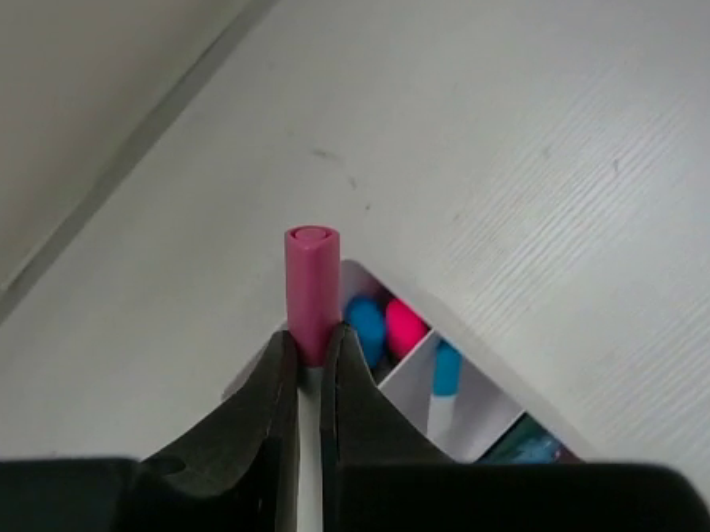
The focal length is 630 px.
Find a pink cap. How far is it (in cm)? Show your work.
Position in the image: (312, 245)
Opposite edges: (285, 296), (338, 295)
Span in pixels = √((338 - 285)² + (296 - 295)²) = 53 px
Physical span ≈ 1.1 cm
Distance = focal length × physical span / span in pixels = 630 × 1.1 / 53 = 13.1 cm
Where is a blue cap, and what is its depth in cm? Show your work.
Position in the image: (364, 316)
Opposite edges: (354, 298), (382, 354)
Span in pixels = √((382 - 354)² + (354 - 298)²) = 63 px
Physical span ≈ 3.1 cm
Distance = focal length × physical span / span in pixels = 630 × 3.1 / 63 = 31.0 cm
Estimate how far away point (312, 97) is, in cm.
44.4
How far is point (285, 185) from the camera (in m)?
0.442
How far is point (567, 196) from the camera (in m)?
0.371
